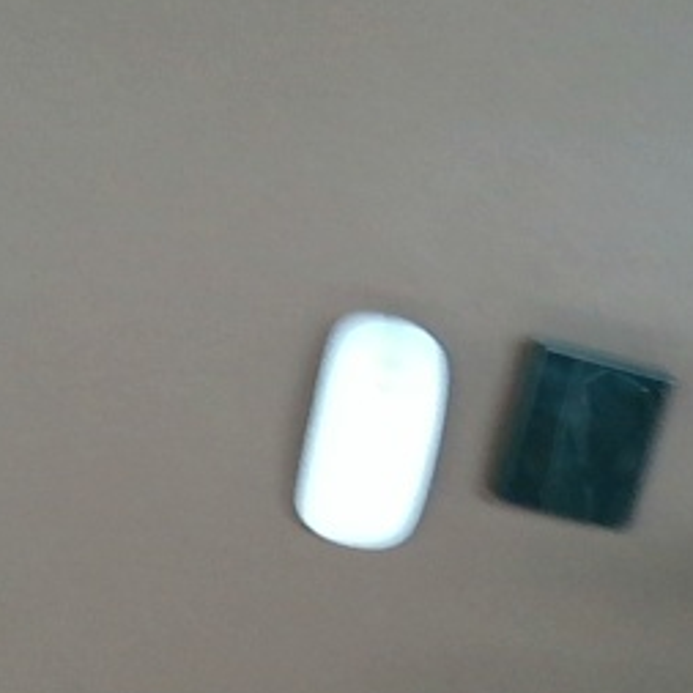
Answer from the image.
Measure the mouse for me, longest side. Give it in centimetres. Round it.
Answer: 11
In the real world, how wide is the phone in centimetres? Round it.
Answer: 8
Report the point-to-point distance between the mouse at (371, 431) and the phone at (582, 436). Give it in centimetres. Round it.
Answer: 11
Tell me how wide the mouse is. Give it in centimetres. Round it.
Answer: 6
